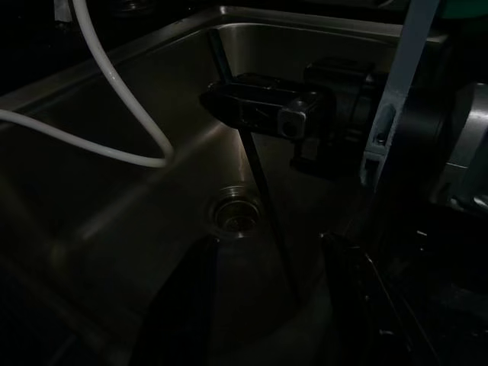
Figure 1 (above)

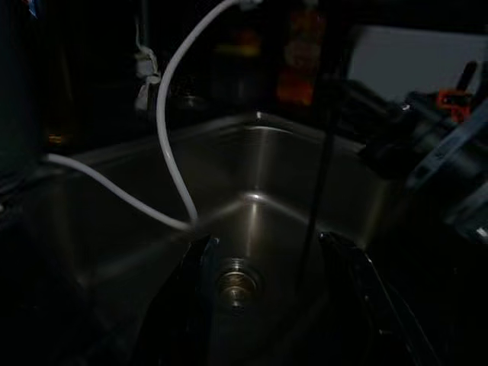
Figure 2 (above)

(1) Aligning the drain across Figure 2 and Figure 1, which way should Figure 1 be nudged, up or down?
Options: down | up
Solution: down
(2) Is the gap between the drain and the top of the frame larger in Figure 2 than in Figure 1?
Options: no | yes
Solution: yes
